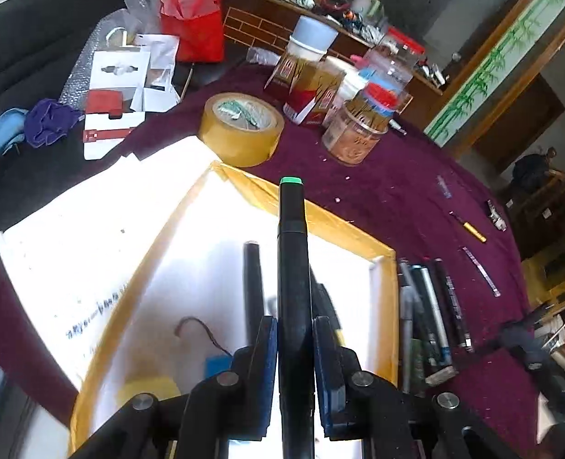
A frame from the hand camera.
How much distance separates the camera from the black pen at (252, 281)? About 246 mm.
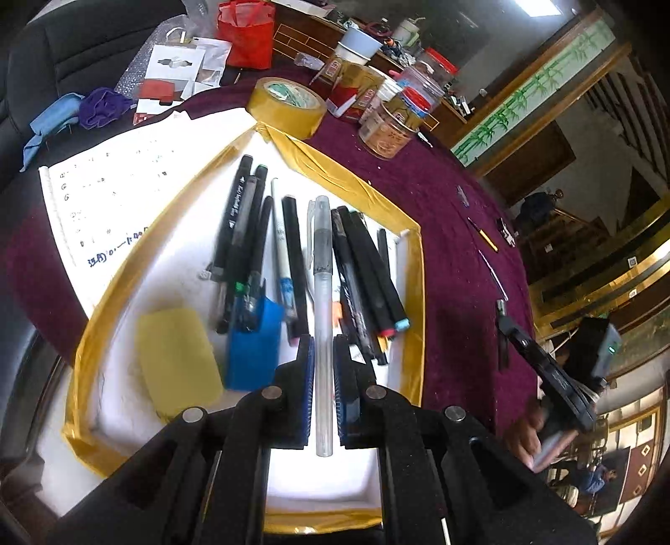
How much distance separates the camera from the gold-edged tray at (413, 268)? About 272 mm.
